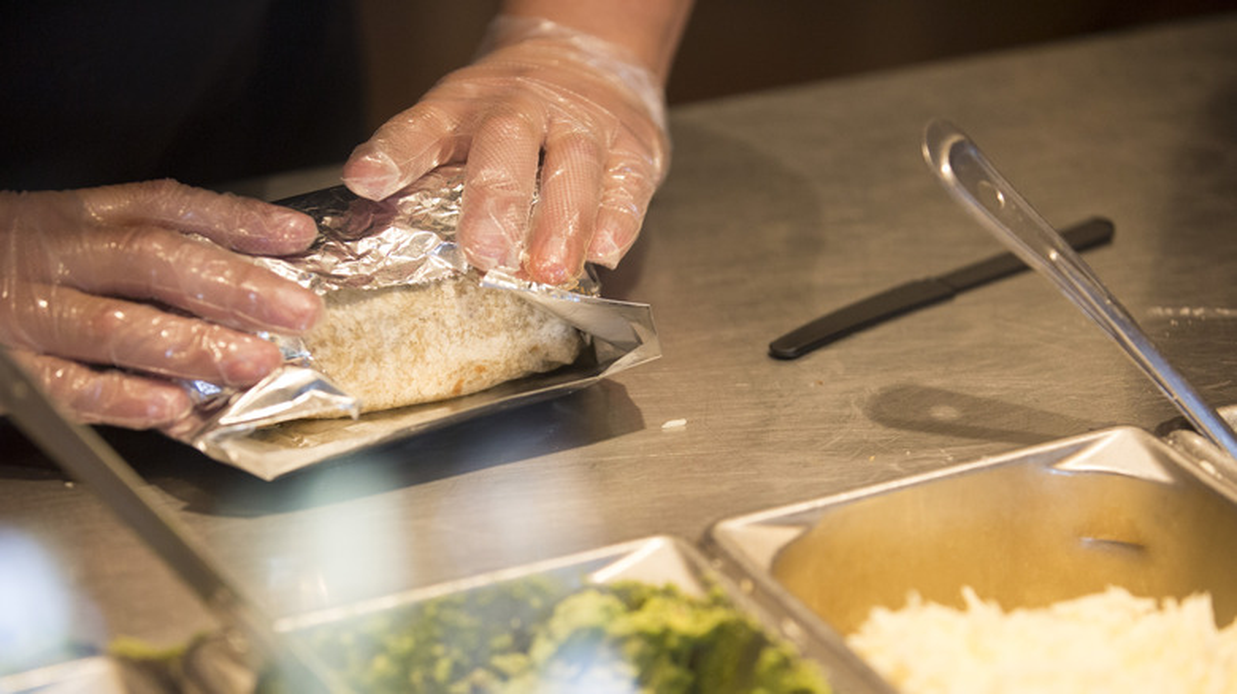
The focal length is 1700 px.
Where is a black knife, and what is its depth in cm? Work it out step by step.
Position in the image: (922, 293)
Opposite edges: (769, 350), (1112, 227)
Size in the image = sqrt((1112 - 769)^2 + (350 - 227)^2) = 364 px
Actual size: about 14.1 cm
Depth = focal length * actual size / size in the image = 1700 * 14.1 / 364 = 65.9 cm
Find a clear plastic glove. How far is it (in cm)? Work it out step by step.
Position in the image: (513, 141)
Opposite edges: (351, 157), (668, 148)
Size in the image = sqrt((668 - 351)^2 + (157 - 148)^2) = 317 px
Actual size: about 11.3 cm
Depth = focal length * actual size / size in the image = 1700 * 11.3 / 317 = 60.6 cm
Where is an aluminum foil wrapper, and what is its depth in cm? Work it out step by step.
Position in the image: (387, 262)
Opposite edges: (197, 400), (592, 276)
Size in the image = sqrt((592 - 197)^2 + (400 - 276)^2) = 414 px
Actual size: about 13.4 cm
Depth = focal length * actual size / size in the image = 1700 * 13.4 / 414 = 55.0 cm
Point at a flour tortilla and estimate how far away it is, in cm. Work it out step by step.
Position in the image: (435, 341)
Opposite edges: (308, 347), (581, 338)
Size in the image = sqrt((581 - 308)^2 + (347 - 338)^2) = 273 px
Actual size: about 9.0 cm
Depth = focal length * actual size / size in the image = 1700 * 9.0 / 273 = 56.0 cm
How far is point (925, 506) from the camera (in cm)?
53.6
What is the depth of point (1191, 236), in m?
0.719
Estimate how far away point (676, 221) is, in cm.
75.7
